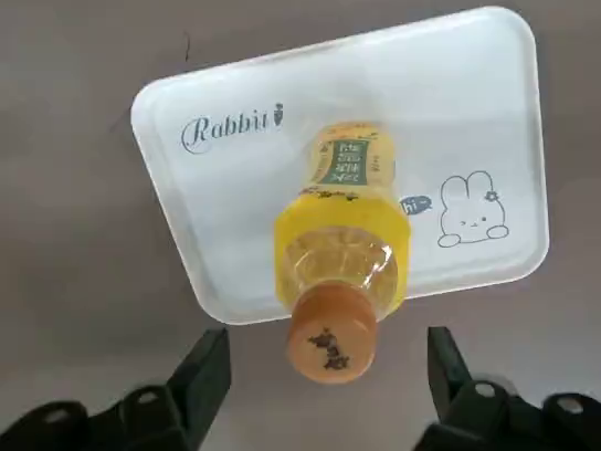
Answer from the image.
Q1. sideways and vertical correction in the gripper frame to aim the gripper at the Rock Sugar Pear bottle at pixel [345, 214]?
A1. 0.004 m right, then 0.041 m up

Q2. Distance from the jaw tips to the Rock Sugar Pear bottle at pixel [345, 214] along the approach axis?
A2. Around 0.025 m

